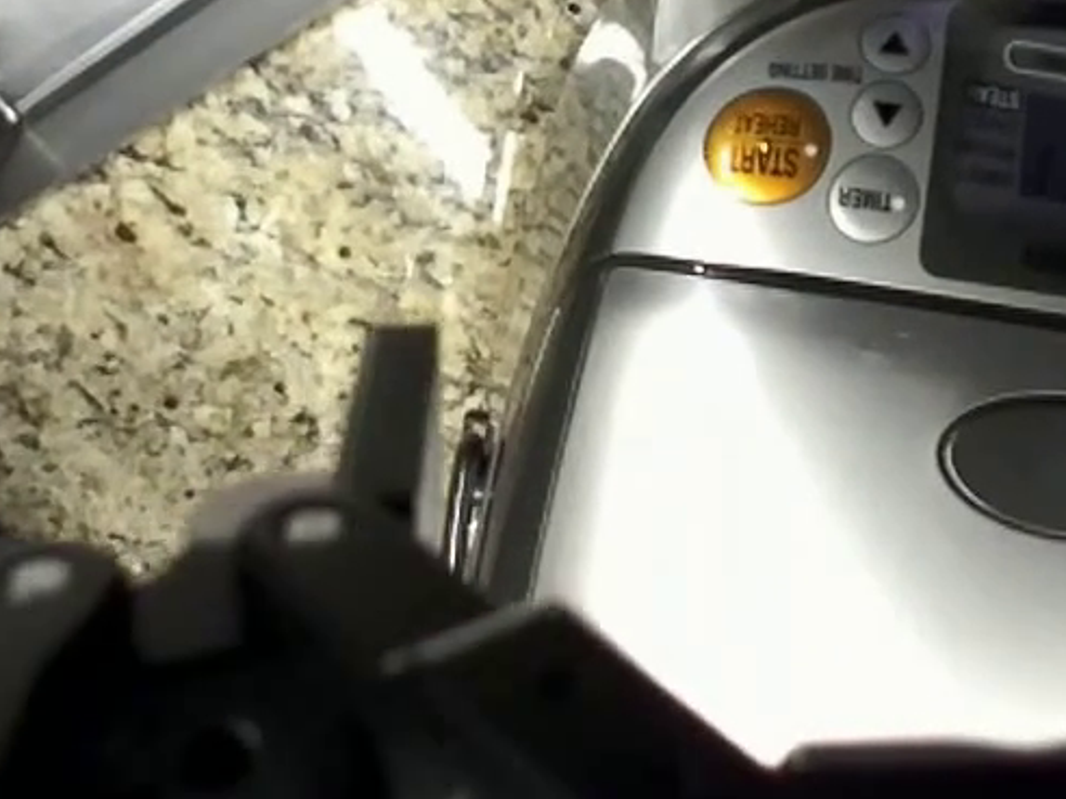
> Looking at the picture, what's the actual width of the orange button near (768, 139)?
2.7 cm wide.
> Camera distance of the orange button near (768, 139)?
Roughly 34.4 cm from the viewpoint.
